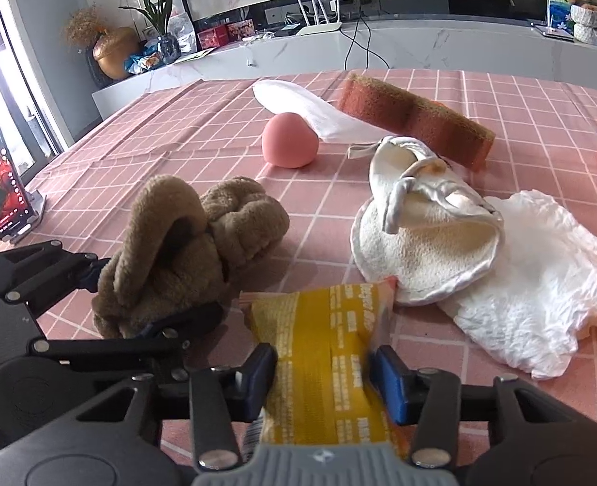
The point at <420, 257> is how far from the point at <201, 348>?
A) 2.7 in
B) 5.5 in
B)
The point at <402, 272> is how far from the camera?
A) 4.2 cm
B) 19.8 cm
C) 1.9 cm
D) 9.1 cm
B)
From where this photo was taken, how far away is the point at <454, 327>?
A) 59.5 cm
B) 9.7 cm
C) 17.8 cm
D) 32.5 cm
C)
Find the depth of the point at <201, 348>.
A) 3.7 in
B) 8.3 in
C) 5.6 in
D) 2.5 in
B)
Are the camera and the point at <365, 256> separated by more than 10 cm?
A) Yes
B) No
A)
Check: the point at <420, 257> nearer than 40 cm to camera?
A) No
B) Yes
B)
